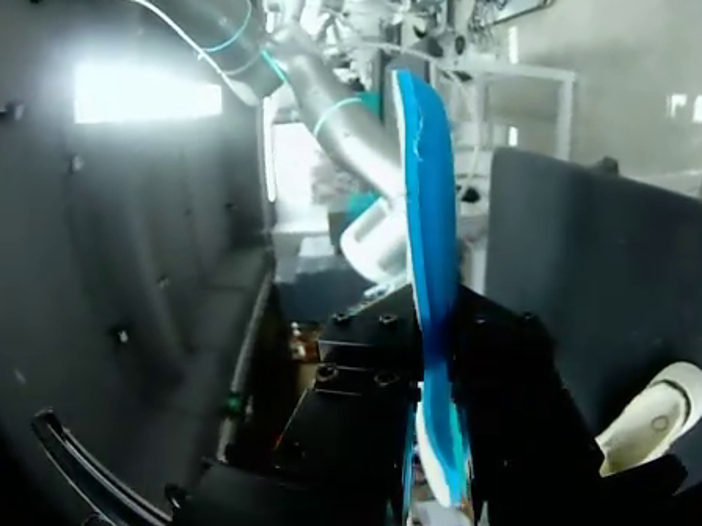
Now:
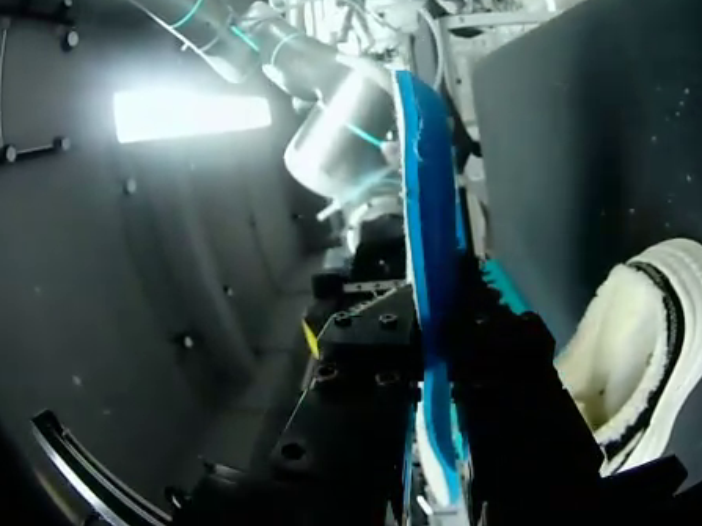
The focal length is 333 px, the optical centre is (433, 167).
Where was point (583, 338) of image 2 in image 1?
[626, 413]
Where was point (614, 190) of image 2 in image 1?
[646, 322]
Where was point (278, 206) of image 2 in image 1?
[215, 196]
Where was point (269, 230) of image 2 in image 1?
[204, 220]
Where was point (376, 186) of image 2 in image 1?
hidden
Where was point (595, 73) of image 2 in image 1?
[658, 250]
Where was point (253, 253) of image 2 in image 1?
[188, 244]
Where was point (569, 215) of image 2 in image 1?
[596, 320]
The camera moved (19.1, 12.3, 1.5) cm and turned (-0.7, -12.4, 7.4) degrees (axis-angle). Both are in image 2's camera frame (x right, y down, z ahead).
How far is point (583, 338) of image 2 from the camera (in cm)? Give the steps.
Same point in image 1: (626, 413)
Lens distortion: too large to triangulate
Depth by eye ≈ 17.2 cm
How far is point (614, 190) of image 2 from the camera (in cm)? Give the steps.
Same point in image 1: (646, 322)
Lens distortion: too large to triangulate
Depth by eye ≈ 22.3 cm
